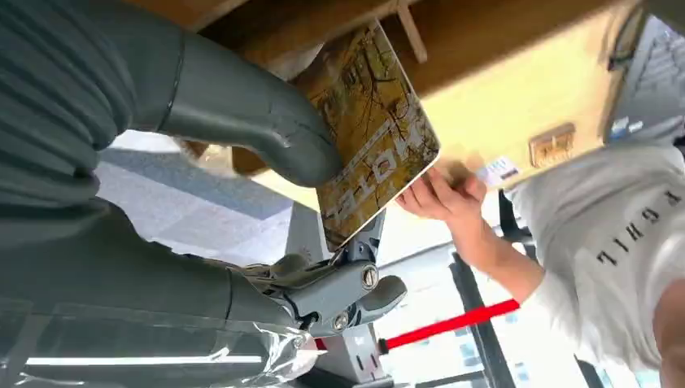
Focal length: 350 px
* **closer: the spot at (x=585, y=231) or the spot at (x=575, y=78):** the spot at (x=575, y=78)
* **the spot at (x=635, y=83) range from camera:** 14.9 inches
* **farther of the spot at (x=472, y=355) and the spot at (x=599, y=189):** the spot at (x=472, y=355)
* **the spot at (x=270, y=201) vs the spot at (x=474, y=298) farther:** the spot at (x=474, y=298)
* **the spot at (x=474, y=298) ↔ the spot at (x=472, y=355) distance:** 20.6 inches
* **d(the spot at (x=635, y=83), the spot at (x=270, y=201)):** 68.8 inches
* **spatial distance the spot at (x=585, y=231) to the spot at (x=599, y=189):** 4.0 inches
